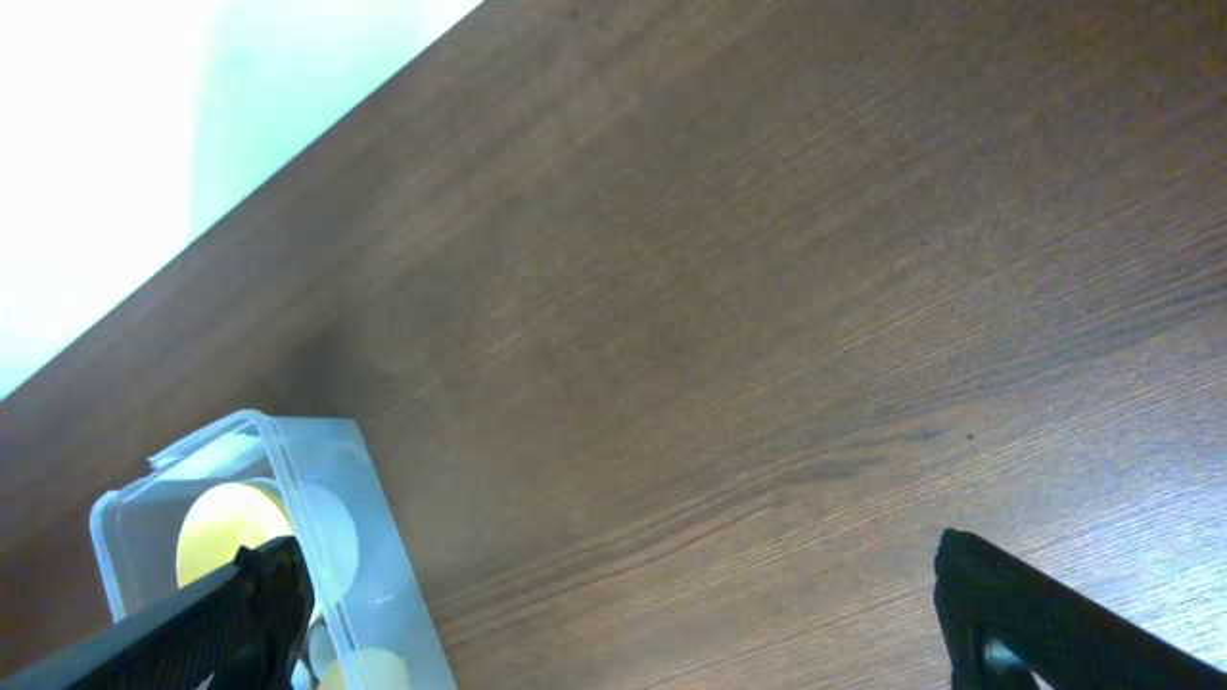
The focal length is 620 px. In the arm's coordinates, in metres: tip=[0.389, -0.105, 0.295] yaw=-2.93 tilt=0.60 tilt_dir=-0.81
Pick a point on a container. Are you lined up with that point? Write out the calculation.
Container: at (300, 453)
Where the gripper would land if lowered vertically: (777, 437)
Offset right in the image ≈ -0.306 m
Offset up in the image ≈ -0.017 m
Image right, in the arm's axes = (cos(yaw), sin(yaw)) = (cos(-2.93), sin(-2.93)) = (-0.978, -0.210)
Image up, in the arm's axes = (-sin(yaw), cos(yaw)) = (0.210, -0.978)
Move = offset right · image right + offset up · image up = -0.306 · (-0.978, -0.210) + (-0.017) · (0.210, -0.978) = (0.296, 0.081) m
Target = tip + move = (0.389, -0.105) + (0.296, 0.081) = (0.685, -0.024) m
Length of the move = √(0.296² + 0.081²) = 0.307 m
Lined up (within 0.02 m)? 0.307 ≥ 0.02, so no
